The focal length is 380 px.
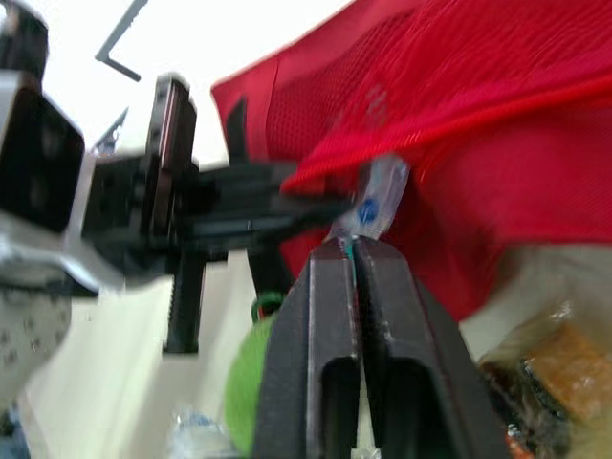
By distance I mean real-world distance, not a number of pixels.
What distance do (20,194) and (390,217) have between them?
12.5 cm

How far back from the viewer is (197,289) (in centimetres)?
16.7

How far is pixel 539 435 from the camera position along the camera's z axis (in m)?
0.10

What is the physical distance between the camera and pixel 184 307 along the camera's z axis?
6.39 inches

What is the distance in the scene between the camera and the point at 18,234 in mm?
128

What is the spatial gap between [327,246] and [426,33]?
0.08 m

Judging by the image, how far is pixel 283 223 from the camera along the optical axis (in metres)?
0.14

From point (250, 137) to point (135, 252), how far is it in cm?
6.9

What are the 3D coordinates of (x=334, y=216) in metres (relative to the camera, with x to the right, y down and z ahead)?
(0.010, -0.006, 0.142)

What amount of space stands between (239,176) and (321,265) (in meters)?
0.09

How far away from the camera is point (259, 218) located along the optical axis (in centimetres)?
14.3

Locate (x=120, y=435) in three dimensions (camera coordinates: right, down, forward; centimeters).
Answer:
(-14.8, 16.1, 29.3)

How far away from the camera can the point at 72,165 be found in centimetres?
14.4

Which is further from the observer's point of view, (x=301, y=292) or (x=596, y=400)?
(x=596, y=400)

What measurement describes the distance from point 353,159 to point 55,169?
0.11 meters

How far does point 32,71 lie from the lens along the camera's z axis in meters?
0.13

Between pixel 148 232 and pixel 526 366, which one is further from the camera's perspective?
pixel 148 232

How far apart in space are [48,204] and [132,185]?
29mm

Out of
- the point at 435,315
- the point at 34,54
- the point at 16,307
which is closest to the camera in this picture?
the point at 435,315

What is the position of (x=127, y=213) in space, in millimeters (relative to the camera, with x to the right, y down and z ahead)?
(-68, -7, 141)

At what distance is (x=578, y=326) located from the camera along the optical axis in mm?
103

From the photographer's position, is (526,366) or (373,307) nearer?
(373,307)

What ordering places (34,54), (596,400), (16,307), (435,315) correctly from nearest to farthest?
(435,315), (596,400), (34,54), (16,307)
